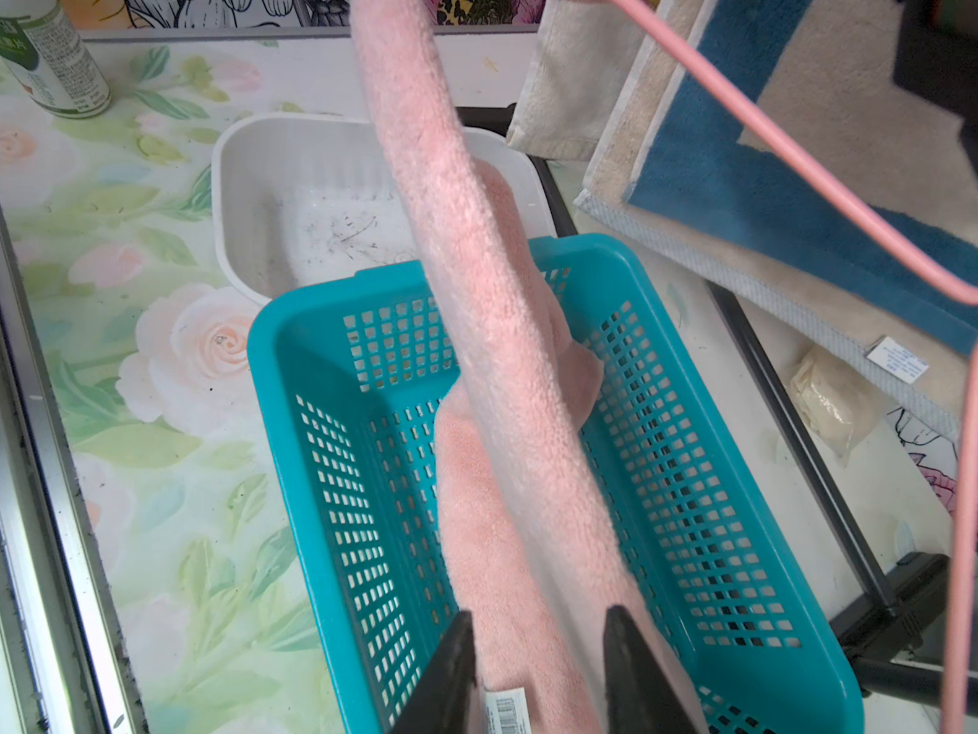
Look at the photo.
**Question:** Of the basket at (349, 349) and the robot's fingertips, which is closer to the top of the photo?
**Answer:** The basket at (349, 349).

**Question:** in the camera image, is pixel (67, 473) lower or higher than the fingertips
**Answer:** Higher.

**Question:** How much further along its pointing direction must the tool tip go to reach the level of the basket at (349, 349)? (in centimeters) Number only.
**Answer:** 18.7

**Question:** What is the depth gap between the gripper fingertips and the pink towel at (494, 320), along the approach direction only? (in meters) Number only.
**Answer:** 0.052

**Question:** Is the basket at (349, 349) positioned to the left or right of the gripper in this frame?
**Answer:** left

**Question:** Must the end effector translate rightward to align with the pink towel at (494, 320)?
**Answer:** No.

